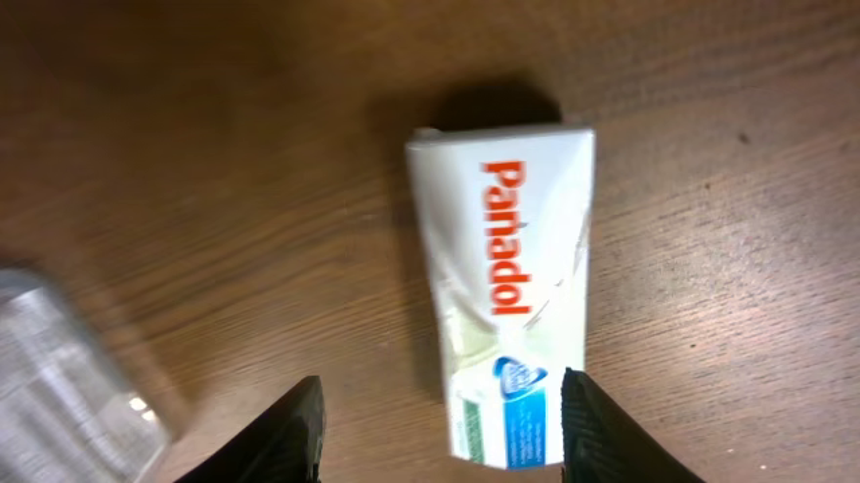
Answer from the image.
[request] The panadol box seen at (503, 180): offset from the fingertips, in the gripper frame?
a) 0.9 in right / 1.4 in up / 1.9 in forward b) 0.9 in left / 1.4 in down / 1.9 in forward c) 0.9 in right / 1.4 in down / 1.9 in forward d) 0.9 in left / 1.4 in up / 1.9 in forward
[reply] a
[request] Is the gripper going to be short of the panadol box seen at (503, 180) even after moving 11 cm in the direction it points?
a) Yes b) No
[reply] b
